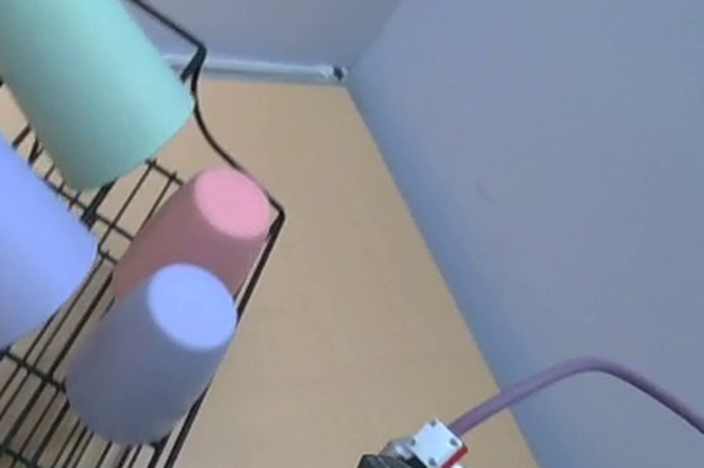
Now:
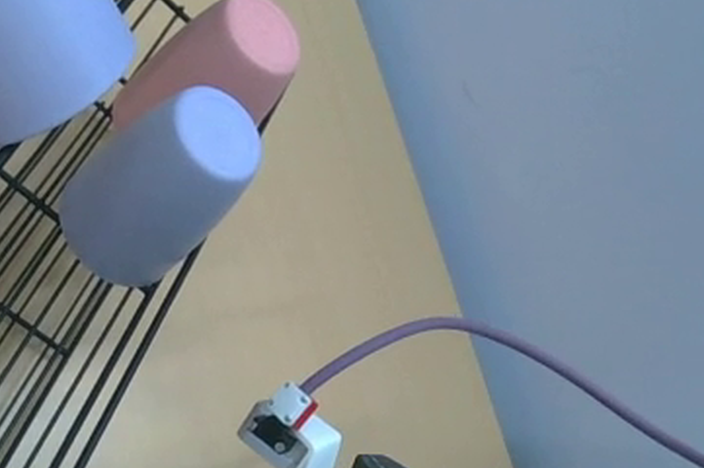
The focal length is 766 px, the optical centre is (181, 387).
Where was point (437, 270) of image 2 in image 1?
[477, 368]
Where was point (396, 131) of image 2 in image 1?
[418, 238]
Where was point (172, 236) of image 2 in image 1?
[164, 399]
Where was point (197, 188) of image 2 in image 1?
[177, 358]
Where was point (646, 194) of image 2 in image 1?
[674, 274]
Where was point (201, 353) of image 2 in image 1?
out of view
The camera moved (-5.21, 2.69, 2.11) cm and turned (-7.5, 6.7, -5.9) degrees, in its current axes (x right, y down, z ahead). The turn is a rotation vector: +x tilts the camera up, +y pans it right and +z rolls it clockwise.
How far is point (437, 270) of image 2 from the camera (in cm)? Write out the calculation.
In image 1: (477, 368)
Lens distortion: small
Corrected for the turn = (477, 368) rotated by (7.5, -6.7, 5.9) degrees = (386, 295)
Parallax in x = 386 - 437 = -51 px
Pixels from centre = 386 - 181 = 205 px
Depth = (focal length · move right - pixels from centre · move ahead) / parallax = (766 · (-5.21) - 205 · 2.11) / (-51) = (-3990.86 - 432.55) / (-51) = -4423.41 / (-51) = 86.7 cm
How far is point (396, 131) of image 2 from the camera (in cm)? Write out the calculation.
In image 1: (418, 238)
Lens distortion: small
Corrected for the turn = (418, 238) rotated by (7.5, -6.7, 5.9) degrees = (348, 158)
Parallax in x = 348 - 396 = -48 px
Pixels from centre = 348 - 181 = 167 px
Depth = (focal length · move right - pixels from centre · move ahead) / parallax = (766 · (-5.21) - 167 · 2.11) / (-48) = (-3990.86 - 352.37) / (-48) = -4343.23 / (-48) = 90.5 cm
